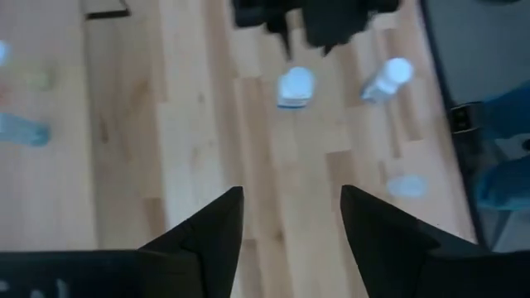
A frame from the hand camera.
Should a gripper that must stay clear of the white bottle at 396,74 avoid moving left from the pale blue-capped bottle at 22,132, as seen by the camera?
No

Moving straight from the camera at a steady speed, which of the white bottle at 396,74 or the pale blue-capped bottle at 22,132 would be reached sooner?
The pale blue-capped bottle

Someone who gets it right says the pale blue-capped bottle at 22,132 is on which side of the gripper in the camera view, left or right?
Left

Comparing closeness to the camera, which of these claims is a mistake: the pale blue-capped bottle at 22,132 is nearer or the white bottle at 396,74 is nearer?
The white bottle is nearer

